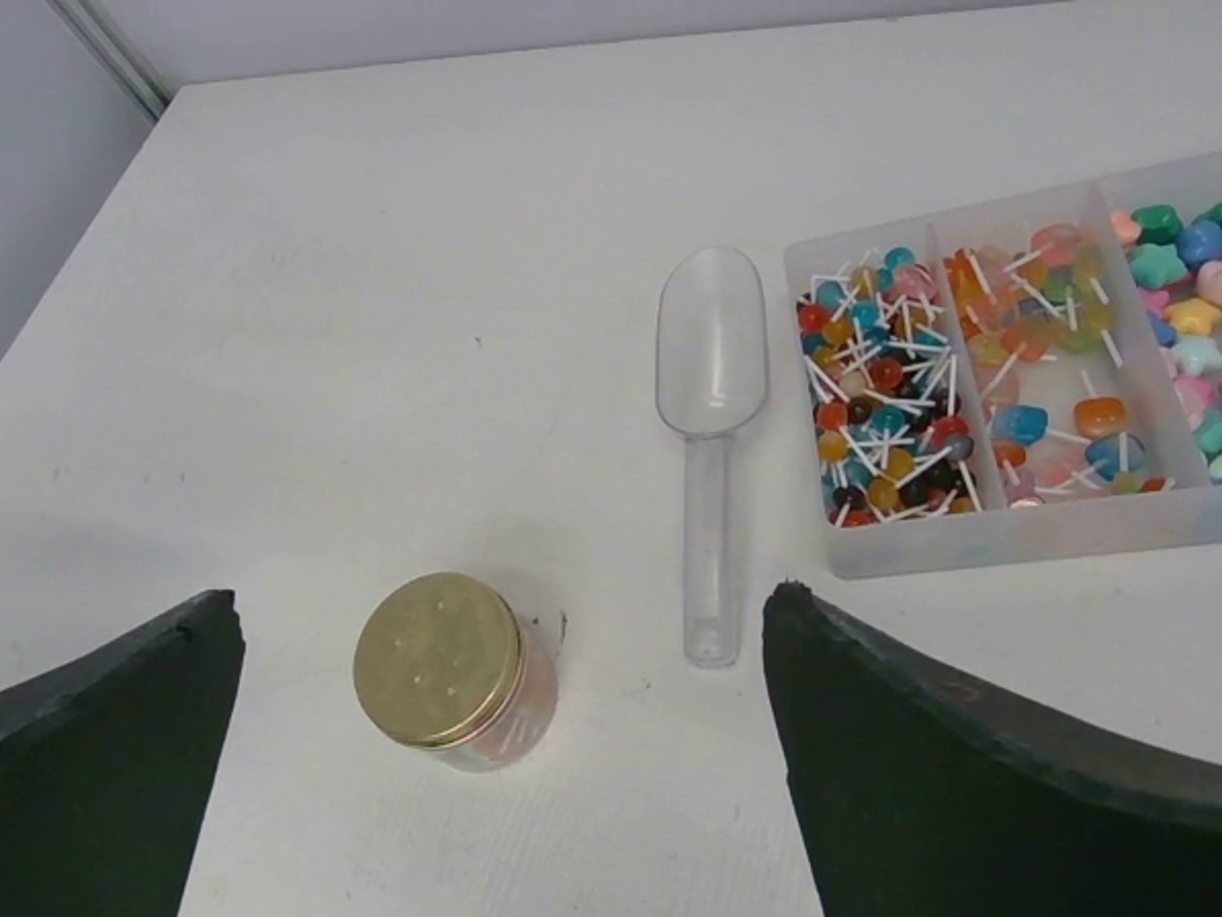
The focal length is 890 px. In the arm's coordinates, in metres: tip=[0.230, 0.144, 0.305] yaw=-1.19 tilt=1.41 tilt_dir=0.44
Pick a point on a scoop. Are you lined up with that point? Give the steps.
Scoop: pixel (713, 363)
Spot straight below the gripper: (746, 851)
Gap right in the picture ≈ 0.016 m (as if seen from straight overhead; perspective puts the point's pixel left of the landing spot)
Gap up in the picture ≈ 0.266 m
Picture right, in the arm's axes = (cos(yaw), sin(yaw)) = (cos(-1.19), sin(-1.19)) = (0.372, -0.928)
Picture up, in the arm's axes = (-sin(yaw), cos(yaw)) = (0.928, 0.372)
Move = gap right * picture right + gap up * picture up = 0.016 * (0.372, -0.928) + 0.266 * (0.928, 0.372) = (0.253, 0.084) m
New position = tip + move = (0.230, 0.144) + (0.253, 0.084) = (0.483, 0.228) m
Distance to move = sqrt(0.253^2 + 0.084^2) = 0.267 m
Lined up (within 0.02 m)? 0.267 >= 0.02, so no
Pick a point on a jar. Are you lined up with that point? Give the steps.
Jar: pixel (453, 670)
Spot straight below the gripper: (746, 851)
Gap right in the picture ≈ -0.113 m
Gap up in the picture ≈ 0.075 m
Picture right, in the arm's axes = (cos(yaw), sin(yaw)) = (cos(-1.19), sin(-1.19)) = (0.372, -0.928)
Picture up, in the arm's axes = (-sin(yaw), cos(yaw)) = (0.928, 0.372)
Move = gap right * picture right + gap up * picture up = -0.113 * (0.372, -0.928) + 0.075 * (0.928, 0.372) = (0.028, 0.133) m
New position = tip + move = (0.230, 0.144) + (0.028, 0.133) = (0.258, 0.277) m
Distance to move = sqrt(0.028^2 + 0.133^2) = 0.136 m
Lined up (within 0.02 m)? 0.136 >= 0.02, so no
